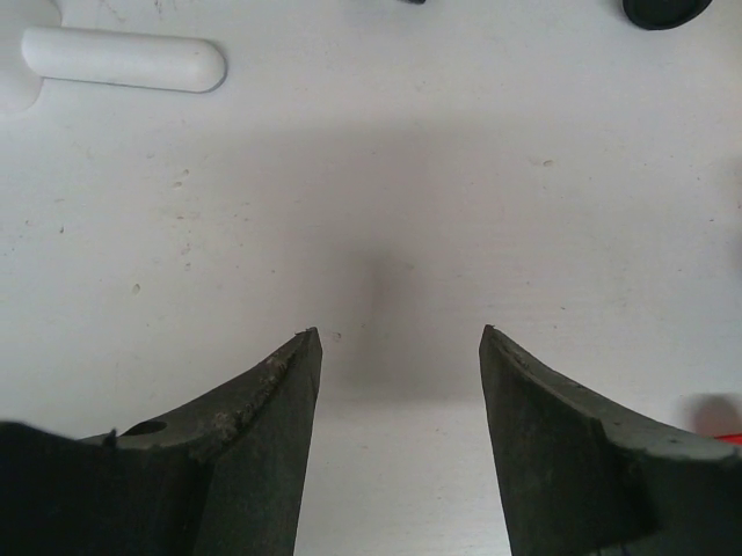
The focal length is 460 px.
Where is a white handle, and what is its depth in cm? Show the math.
Position in the image: (60, 52)
Opposite edges: (121, 83), (126, 34)
Apparent size = sqrt((126 - 121)**2 + (83 - 34)**2) = 49 px
True size ~ 2.5 cm
Distance = focal length * true size / apparent size = 460 * 2.5 / 49 = 23.5 cm
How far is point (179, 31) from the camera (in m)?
0.240
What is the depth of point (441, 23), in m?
0.227
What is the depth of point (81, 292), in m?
0.217
